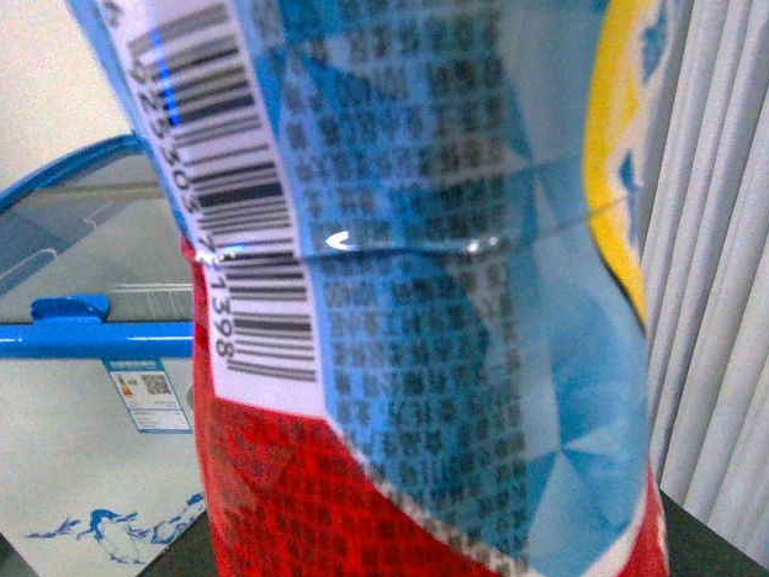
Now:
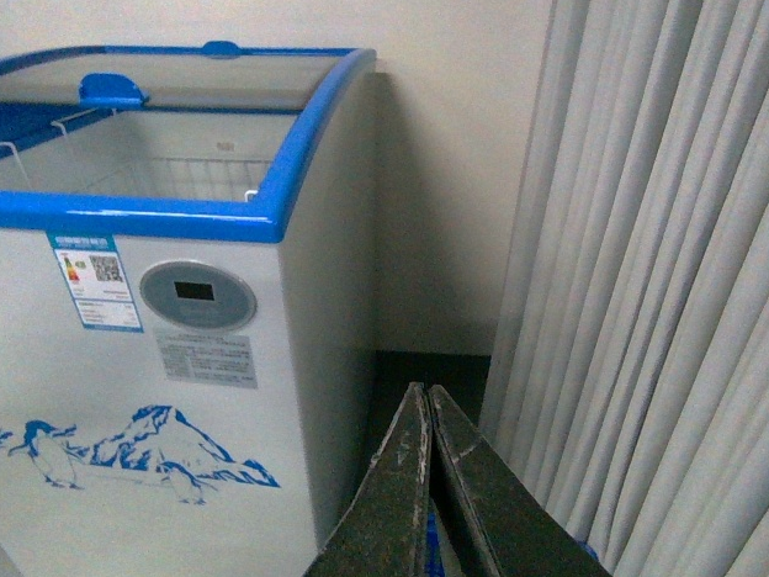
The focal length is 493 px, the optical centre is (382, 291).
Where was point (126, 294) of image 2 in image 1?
[175, 403]
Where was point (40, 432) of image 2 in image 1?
[104, 518]
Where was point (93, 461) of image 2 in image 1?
[153, 540]
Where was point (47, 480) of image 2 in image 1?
[112, 557]
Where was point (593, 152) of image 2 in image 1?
hidden
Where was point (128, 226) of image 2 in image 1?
[172, 349]
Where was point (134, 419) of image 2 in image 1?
[189, 504]
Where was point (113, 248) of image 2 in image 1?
[161, 368]
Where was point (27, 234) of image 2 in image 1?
[84, 362]
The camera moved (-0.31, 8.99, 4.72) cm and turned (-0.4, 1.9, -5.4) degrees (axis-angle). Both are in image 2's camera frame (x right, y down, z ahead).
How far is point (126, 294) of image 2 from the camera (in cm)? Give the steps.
Match in image 1: (175, 403)
Lens distortion: small
Corrected for the turn = (175, 403) rotated by (0.4, -1.9, 5.4) degrees = (146, 380)
Shift in y = 380 - 294 = 86 px
Pixels from centre = 380 - 291 = 89 px
Depth = (focal length * move down - pixels from centre * move ahead) / shift = (493 * 8.99 - 89 * 4.72) / 86 = (4432.07 - 420.08) / 86 = 4011.99 / 86 = 46.7 cm
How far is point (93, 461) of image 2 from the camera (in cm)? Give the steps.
Match in image 1: (153, 540)
Lens distortion: small
Corrected for the turn = (153, 540) rotated by (0.4, -1.9, 5.4) degrees = (111, 516)
Shift in y = 516 - 461 = 55 px
Pixels from centre = 516 - 291 = 225 px
Depth = (focal length * move down - pixels from centre * move ahead) / shift = (493 * 8.99 - 225 * 4.72) / 55 = (4432.07 - 1062) / 55 = 3370.07 / 55 = 61.3 cm
